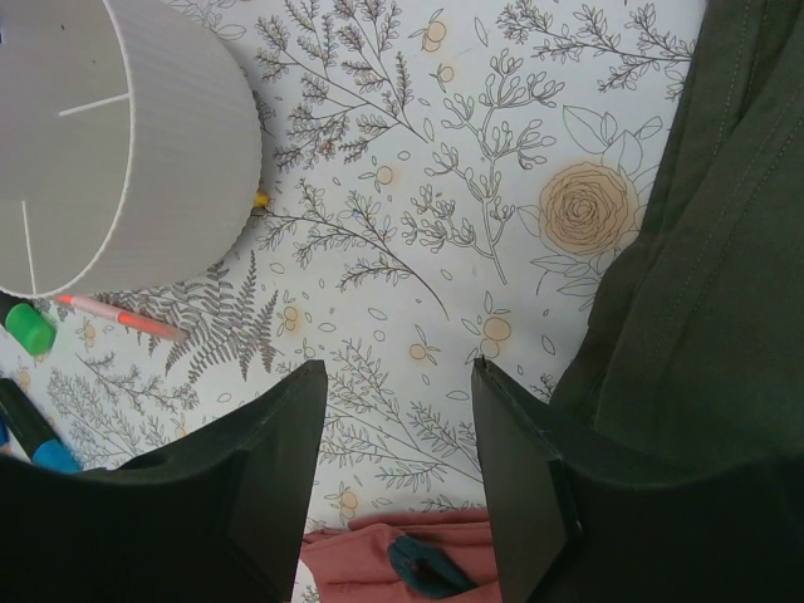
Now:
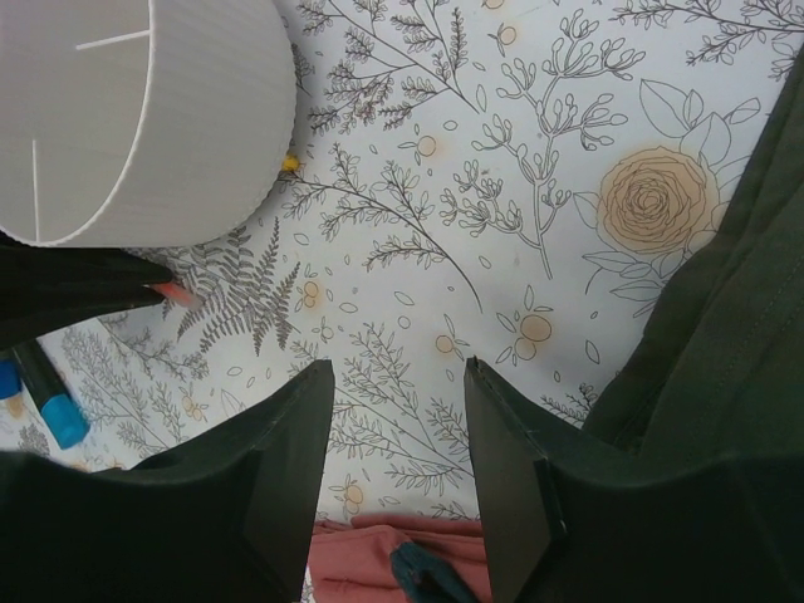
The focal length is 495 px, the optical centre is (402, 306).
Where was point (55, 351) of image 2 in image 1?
[42, 398]
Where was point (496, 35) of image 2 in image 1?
[436, 74]
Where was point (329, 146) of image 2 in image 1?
[296, 181]
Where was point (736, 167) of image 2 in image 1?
[649, 175]
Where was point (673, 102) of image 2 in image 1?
[592, 123]
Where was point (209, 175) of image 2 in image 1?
[189, 218]
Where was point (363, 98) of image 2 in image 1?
[323, 136]
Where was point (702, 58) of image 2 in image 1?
[611, 85]
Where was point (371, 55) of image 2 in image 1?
[326, 98]
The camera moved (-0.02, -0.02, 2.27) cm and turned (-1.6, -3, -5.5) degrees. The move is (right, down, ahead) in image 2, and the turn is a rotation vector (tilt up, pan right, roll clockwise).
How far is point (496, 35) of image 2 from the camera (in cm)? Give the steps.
Same point in image 1: (436, 74)
Lens distortion: small
Corrected for the turn = (436, 74) rotated by (1.6, 3, 5.5) degrees = (486, 61)
Parallax in y = 61 - 35 = 26 px
Pixels from centre = 61 - 306 = -245 px
Depth = (focal length * move down - pixels from centre * move ahead) / parallax = (495 * (-0.02) - (-245) * 2.27) / 26 = (-9.9 - (-556.15)) / 26 = 546.25 / 26 = 21.0 cm
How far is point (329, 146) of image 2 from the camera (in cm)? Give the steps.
Same point in image 1: (296, 181)
Lens distortion: small
Corrected for the turn = (296, 181) rotated by (1.6, 3, 5.5) degrees = (335, 159)
Parallax in y = 159 - 146 = 13 px
Pixels from centre = 159 - 306 = -147 px
Depth = (focal length * move down - pixels from centre * move ahead) / parallax = (495 * (-0.02) - (-147) * 2.27) / 13 = (-9.9 - (-333.69)) / 13 = 323.79 / 13 = 24.9 cm
